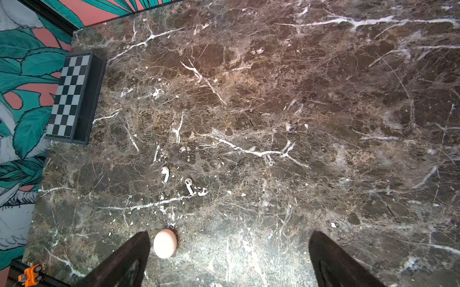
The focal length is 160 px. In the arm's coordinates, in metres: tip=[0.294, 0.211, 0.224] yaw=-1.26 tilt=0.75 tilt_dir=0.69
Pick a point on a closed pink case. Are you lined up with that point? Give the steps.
Closed pink case: at (164, 243)
Going straight down, the gripper lands at: (264, 203)
Offset right in the image ≈ -0.195 m
Offset up in the image ≈ -0.075 m
Image right, in the arm's axes = (cos(yaw), sin(yaw)) = (cos(-1.26), sin(-1.26)) = (0.306, -0.952)
Image up, in the arm's axes = (-sin(yaw), cos(yaw)) = (0.952, 0.306)
Move = offset right × image right + offset up × image up = -0.195 × (0.306, -0.952) + (-0.075) × (0.952, 0.306) = (-0.131, 0.163) m
Goal = tip + move = (0.294, 0.211) + (-0.131, 0.163) = (0.163, 0.374) m
Distance to move = √((-0.131)² + 0.163²) = 0.209 m
Lined up (within 0.02 m)? 0.209 ≥ 0.02, so no
